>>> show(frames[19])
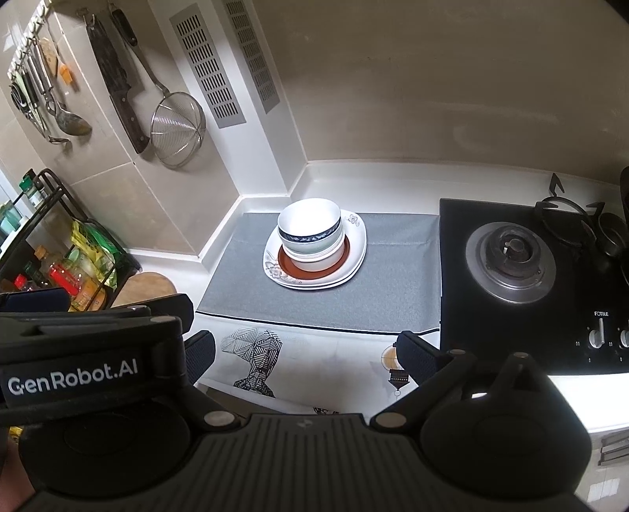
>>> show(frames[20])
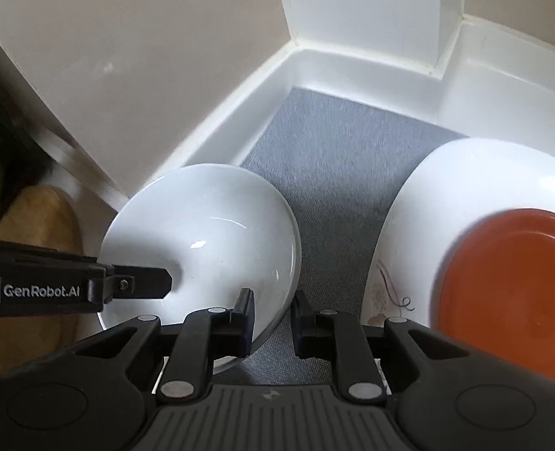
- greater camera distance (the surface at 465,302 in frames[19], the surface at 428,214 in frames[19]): surface at 428,214 in frames[19]
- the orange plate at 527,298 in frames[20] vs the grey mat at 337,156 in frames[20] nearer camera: orange plate
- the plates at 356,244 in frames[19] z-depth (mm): 574
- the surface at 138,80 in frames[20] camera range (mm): 176
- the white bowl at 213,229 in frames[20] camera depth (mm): 178
